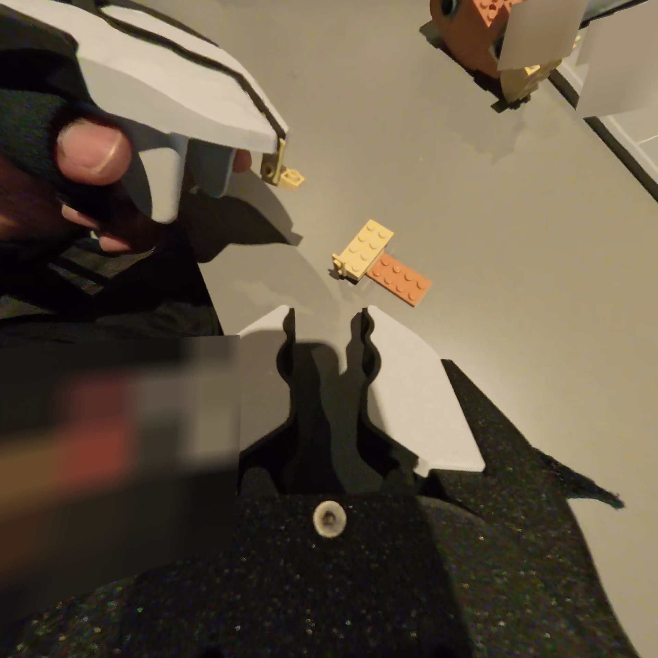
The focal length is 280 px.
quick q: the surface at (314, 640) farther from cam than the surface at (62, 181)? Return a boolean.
false
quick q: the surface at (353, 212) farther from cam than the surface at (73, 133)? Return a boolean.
true
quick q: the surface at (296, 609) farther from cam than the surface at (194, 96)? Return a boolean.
false
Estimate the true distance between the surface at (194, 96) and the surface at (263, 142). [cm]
2.3
